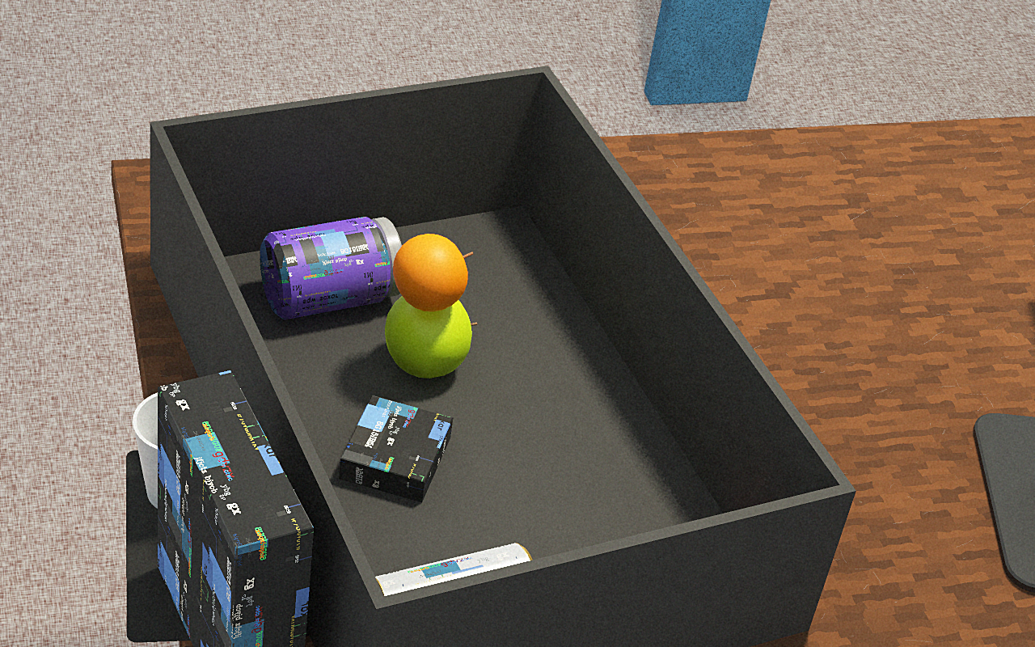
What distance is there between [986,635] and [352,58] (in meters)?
2.414

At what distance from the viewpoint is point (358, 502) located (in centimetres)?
167.8

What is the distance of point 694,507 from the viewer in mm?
1723

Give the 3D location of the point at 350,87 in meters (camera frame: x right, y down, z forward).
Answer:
(-0.321, -0.454, 3.746)

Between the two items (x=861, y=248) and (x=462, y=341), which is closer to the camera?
(x=462, y=341)

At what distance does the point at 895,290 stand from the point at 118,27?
2224 mm

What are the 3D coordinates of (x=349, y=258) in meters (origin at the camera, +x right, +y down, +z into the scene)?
(-0.156, -0.060, 1.809)

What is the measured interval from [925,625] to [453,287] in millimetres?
499

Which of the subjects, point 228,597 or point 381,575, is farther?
point 381,575

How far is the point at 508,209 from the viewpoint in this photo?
201.1 cm

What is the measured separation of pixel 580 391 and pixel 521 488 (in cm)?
14.4

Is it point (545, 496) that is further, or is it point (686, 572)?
point (545, 496)

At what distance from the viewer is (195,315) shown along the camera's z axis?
1.742 metres

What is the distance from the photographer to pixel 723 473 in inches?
67.23

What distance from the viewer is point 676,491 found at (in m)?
1.735

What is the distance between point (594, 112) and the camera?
12.408 ft

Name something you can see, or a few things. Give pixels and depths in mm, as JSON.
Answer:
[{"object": "jar", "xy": [329, 266], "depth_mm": 1801}]

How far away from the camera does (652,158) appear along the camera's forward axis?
83.24 inches
